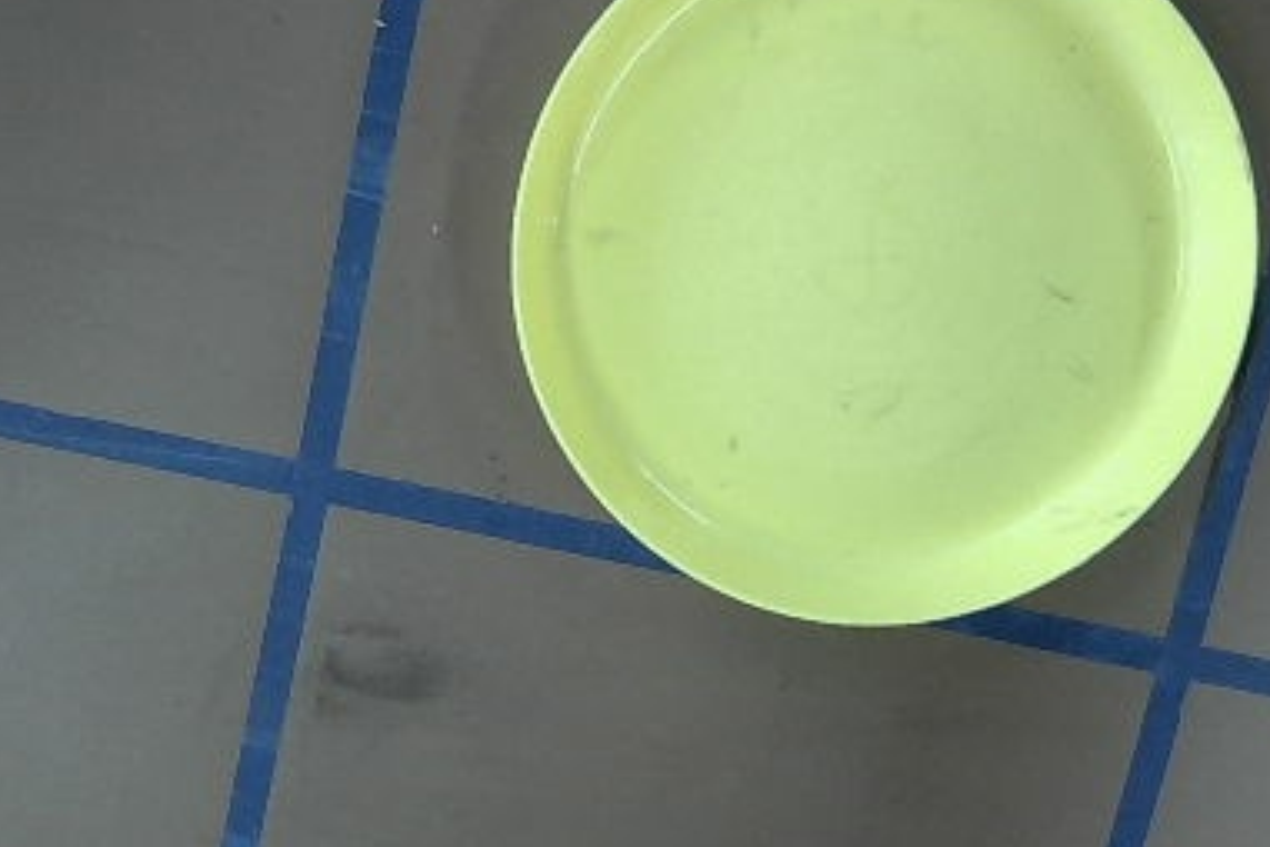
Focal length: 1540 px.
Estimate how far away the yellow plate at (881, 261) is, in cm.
38.3
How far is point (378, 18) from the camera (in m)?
0.388
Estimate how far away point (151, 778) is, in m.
0.418
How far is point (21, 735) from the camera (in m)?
0.416
